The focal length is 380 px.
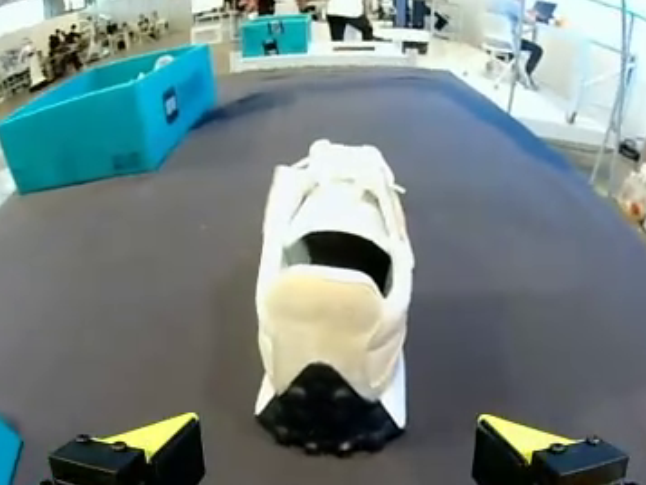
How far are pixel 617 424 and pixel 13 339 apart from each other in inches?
20.54

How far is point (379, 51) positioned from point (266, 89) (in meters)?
0.94

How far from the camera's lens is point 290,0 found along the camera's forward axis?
11.063 ft

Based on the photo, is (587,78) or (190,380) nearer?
(190,380)

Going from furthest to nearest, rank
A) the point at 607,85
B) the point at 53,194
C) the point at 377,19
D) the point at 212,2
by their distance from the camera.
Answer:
the point at 212,2
the point at 377,19
the point at 607,85
the point at 53,194

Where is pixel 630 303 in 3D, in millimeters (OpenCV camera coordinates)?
(301, 52, 283)

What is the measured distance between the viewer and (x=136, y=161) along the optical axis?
50.5 cm

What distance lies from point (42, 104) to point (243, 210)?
0.53 m

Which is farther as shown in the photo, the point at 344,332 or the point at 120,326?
the point at 120,326

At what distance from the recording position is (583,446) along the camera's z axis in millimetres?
65

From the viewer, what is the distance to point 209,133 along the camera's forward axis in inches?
24.81

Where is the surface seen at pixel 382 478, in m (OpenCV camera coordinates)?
(0.034, 0.135, 0.189)

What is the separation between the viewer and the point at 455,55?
13.836 ft

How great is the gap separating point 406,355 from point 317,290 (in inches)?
5.40

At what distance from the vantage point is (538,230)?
0.38 meters

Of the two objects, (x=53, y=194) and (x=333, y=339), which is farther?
(x=53, y=194)

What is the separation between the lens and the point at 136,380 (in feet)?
0.81

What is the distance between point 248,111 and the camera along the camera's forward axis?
715 mm

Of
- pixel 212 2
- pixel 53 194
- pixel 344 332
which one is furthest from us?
pixel 212 2

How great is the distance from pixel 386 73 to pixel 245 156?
24.30 inches

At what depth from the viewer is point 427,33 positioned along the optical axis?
14.559ft

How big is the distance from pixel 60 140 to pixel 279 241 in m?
0.49

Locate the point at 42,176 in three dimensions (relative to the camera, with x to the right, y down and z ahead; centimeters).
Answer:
(-46.5, -12.1, 50.5)
